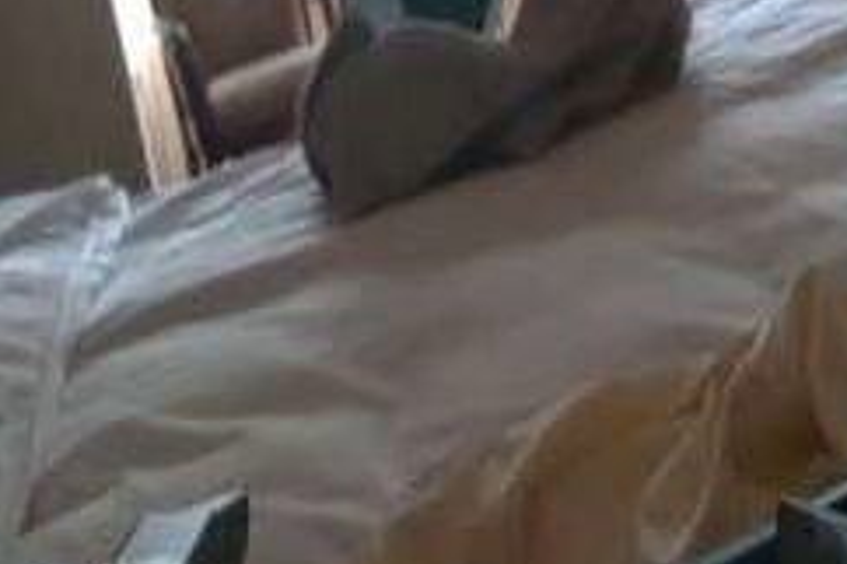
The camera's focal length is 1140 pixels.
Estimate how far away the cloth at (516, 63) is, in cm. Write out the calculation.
Real size ≈ 48.8 cm
Edges: (302, 134), (688, 8)
Size in pixels = √((688 - 302)² + (134 - 8)²) = 406 px
Depth = focal length × real size / size in pixels = 1140 × 48.8 / 406 = 137.0 cm
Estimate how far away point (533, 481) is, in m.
0.65
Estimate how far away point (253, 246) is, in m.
1.21
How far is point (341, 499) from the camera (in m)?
0.70
